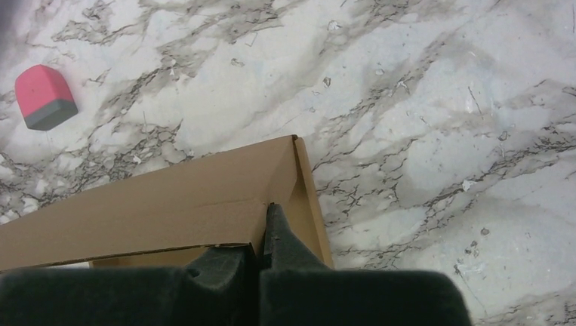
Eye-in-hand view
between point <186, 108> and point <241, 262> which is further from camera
Point <186, 108> is the more distant one.
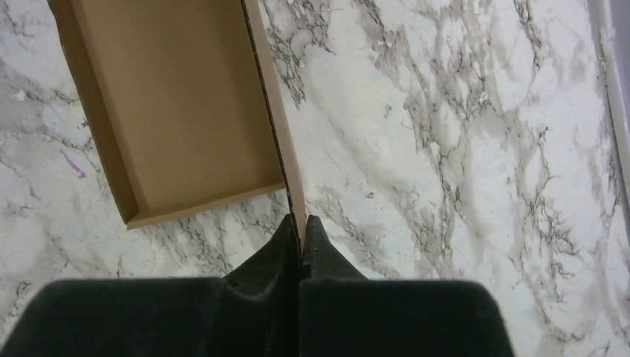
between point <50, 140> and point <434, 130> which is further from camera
Point <434, 130> is the more distant one.
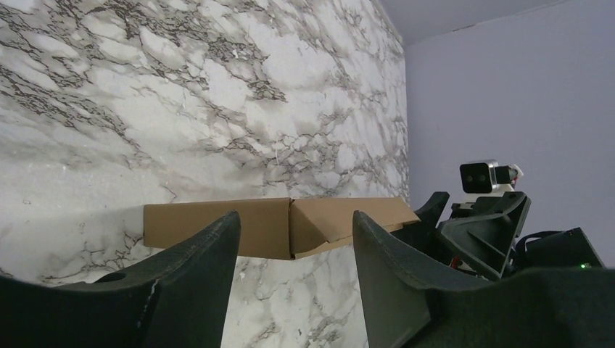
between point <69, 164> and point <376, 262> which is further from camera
Point <69, 164> is the more distant one.
